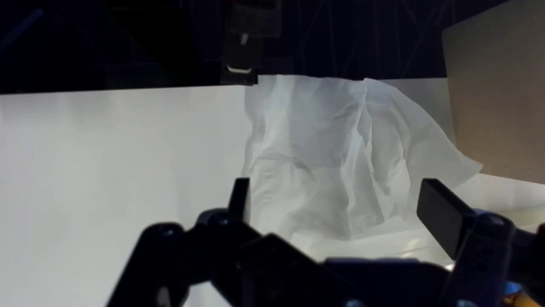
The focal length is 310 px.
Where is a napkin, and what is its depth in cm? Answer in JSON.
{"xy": [319, 146], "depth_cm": 28.9}
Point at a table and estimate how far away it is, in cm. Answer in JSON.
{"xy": [107, 170], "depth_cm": 26.4}
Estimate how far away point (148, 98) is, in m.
0.264
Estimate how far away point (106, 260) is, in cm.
27.0
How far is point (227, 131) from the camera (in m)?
0.277
